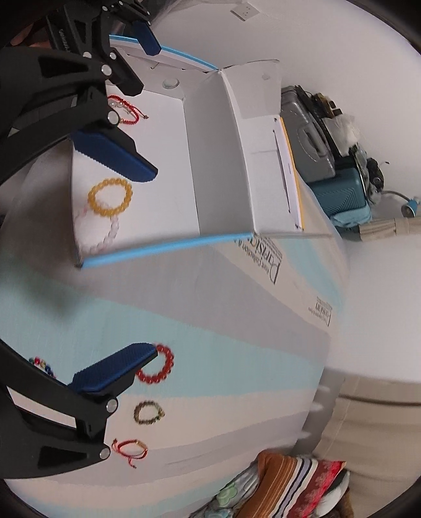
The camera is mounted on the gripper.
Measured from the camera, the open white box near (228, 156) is 0.28 m away.
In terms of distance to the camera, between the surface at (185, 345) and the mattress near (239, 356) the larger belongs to the mattress near (239, 356).
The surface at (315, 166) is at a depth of 0.74 m.
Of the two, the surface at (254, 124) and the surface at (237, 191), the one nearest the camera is the surface at (237, 191).
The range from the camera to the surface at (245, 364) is 0.47 m.
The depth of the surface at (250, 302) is 0.47 m.
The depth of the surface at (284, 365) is 0.61 m.
